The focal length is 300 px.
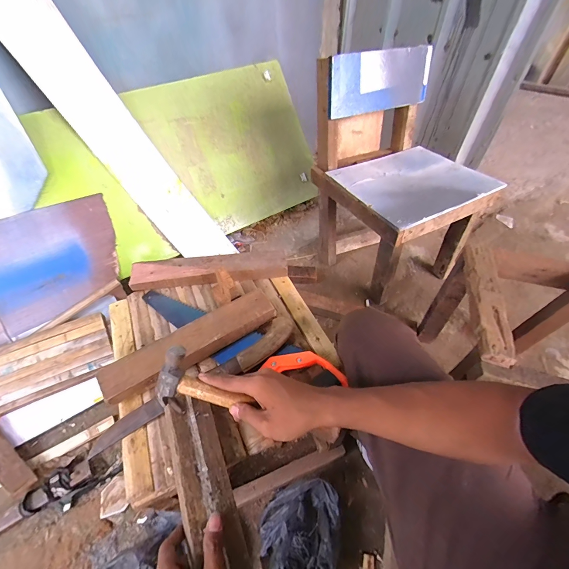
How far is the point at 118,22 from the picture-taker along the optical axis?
1.01 m

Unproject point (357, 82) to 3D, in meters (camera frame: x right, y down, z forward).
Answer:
(0.209, -0.577, 0.856)

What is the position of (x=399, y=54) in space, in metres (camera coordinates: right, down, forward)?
(0.339, -0.677, 0.882)

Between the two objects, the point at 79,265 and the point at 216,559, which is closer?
the point at 216,559

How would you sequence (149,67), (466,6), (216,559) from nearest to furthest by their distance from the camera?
(216,559), (466,6), (149,67)

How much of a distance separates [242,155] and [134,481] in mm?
1190

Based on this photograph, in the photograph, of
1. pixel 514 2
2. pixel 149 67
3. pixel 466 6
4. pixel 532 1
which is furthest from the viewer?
pixel 149 67

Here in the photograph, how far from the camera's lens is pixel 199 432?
420 millimetres

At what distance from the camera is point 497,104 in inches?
42.13

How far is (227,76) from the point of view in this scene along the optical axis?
120.3 cm

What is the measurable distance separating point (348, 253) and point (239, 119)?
0.74 m

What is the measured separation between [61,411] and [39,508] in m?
0.23

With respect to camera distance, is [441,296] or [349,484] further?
[441,296]

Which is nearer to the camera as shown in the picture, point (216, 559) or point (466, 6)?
point (216, 559)

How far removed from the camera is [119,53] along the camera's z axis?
3.485ft

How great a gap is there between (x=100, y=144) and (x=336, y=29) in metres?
1.20

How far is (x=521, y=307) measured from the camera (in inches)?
54.23

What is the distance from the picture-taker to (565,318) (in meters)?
0.88

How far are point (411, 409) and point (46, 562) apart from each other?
36.10 inches

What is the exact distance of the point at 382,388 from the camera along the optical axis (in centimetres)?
37.6

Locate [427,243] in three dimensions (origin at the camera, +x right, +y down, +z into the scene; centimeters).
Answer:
(69.3, -19.7, 144.7)

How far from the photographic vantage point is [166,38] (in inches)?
44.12
